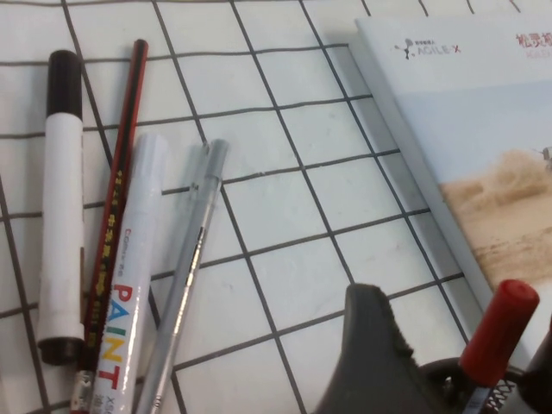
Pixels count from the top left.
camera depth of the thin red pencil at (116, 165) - 23.8 centimetres
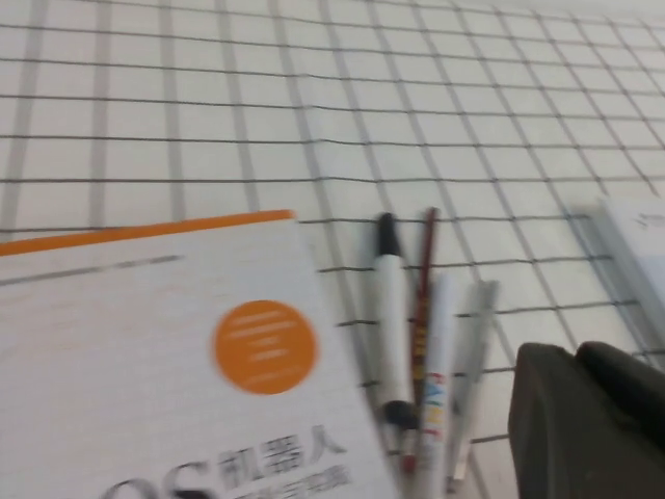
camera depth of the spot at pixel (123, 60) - 47.6 centimetres
